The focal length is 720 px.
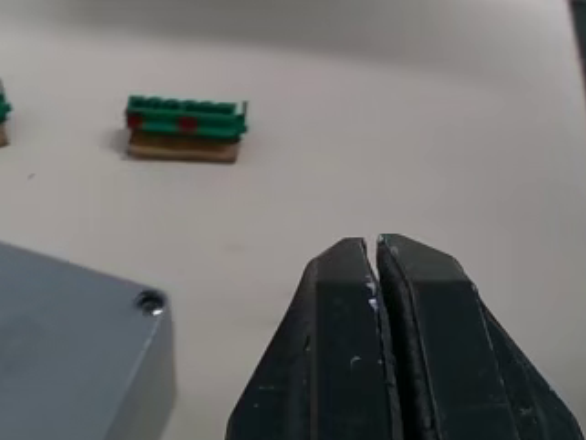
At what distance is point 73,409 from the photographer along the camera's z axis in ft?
0.509

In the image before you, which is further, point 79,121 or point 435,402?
point 79,121

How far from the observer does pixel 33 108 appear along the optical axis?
28.4 centimetres

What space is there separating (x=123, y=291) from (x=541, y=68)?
0.756ft

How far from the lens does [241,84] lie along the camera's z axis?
299 millimetres

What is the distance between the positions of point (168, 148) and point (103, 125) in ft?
0.103

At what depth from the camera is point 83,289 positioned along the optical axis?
0.175 metres

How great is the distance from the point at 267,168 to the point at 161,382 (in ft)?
0.353

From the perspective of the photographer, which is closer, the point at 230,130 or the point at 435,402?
the point at 435,402

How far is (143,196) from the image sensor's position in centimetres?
26.1

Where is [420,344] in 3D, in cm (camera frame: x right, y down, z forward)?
(1.2, 1.2, 6.9)

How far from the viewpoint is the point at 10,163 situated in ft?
0.872

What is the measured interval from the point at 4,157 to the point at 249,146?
0.299 feet

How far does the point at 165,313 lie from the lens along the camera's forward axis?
0.569ft

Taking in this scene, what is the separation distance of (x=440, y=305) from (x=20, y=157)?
0.753 ft

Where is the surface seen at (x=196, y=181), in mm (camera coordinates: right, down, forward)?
(-36, -14, 267)

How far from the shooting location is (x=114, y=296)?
17.4cm

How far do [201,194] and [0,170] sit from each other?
7.4 cm

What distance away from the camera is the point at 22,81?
29.3 centimetres

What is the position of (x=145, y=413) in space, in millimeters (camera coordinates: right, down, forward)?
(-37, 48, 180)
